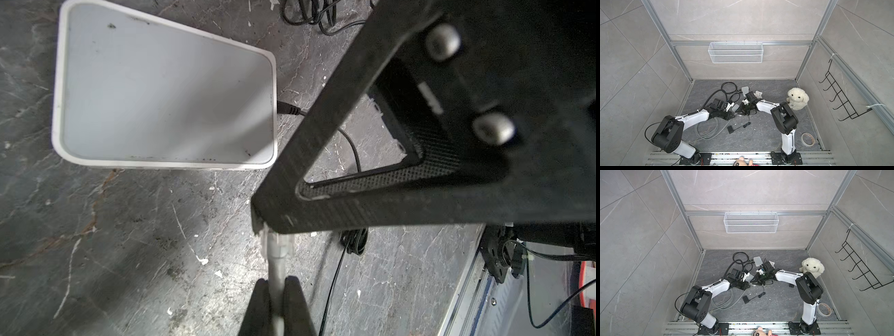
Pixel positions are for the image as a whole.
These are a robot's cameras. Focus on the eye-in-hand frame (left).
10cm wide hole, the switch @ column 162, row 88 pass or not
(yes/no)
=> Yes
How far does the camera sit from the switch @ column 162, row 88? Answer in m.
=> 0.112m
